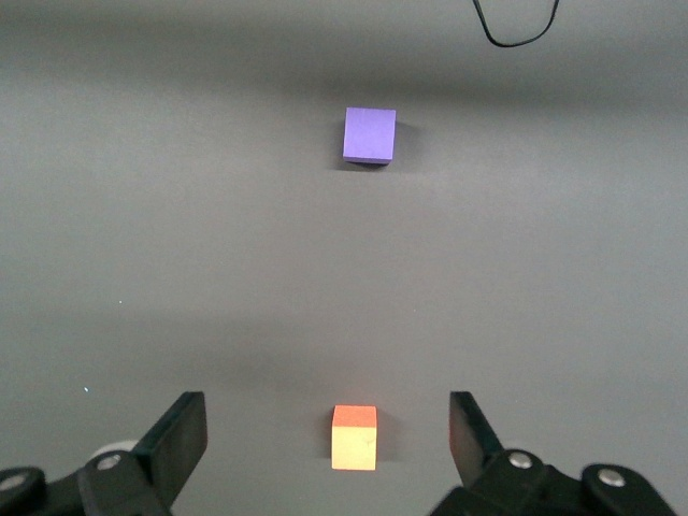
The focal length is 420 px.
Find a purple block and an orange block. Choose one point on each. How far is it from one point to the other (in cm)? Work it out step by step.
Purple block: at (369, 128), depth ≈ 51.0 cm
Orange block: at (355, 421), depth ≈ 57.1 cm
Difference in the image plane ≈ 38.5 cm
Depth difference = 57.1 - 51.0 = 6.1 cm
Straight-line distance = √(difference in the image plane² + depth difference²) = √(38.5² + 6.1²) = 39.0 cm
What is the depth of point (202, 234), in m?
0.60
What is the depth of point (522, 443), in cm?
61.3
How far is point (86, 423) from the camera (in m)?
0.64
